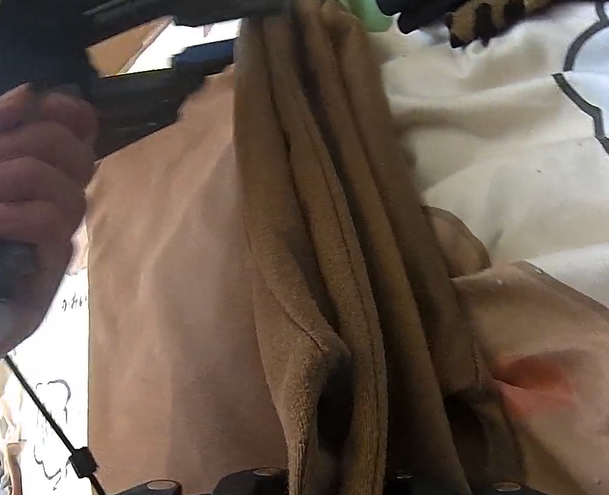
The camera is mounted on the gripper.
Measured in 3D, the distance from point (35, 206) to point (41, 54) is 7.3 cm.
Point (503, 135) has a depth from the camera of 17.1 cm.
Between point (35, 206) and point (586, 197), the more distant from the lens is point (35, 206).
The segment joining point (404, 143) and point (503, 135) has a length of 4.6 cm.
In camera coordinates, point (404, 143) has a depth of 20.5 cm.
